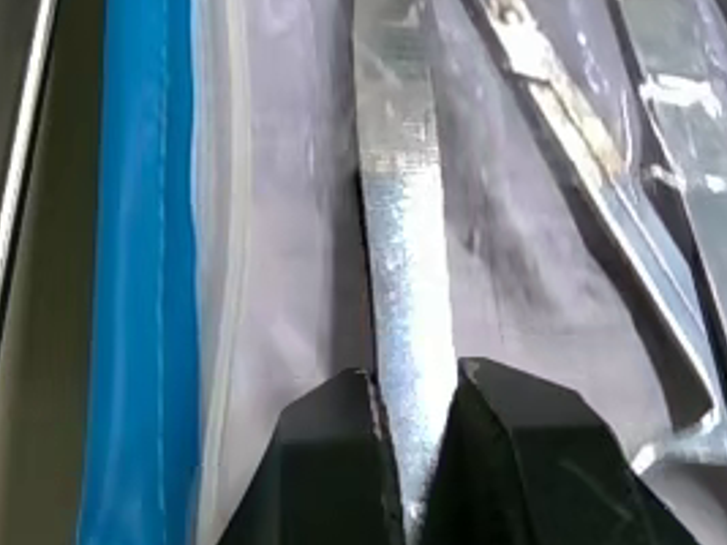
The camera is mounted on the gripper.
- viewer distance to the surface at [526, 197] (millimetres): 122
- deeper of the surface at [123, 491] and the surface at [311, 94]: surface at [311, 94]
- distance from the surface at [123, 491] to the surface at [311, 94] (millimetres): 54
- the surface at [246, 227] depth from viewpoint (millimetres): 116
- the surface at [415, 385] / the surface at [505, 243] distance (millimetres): 23
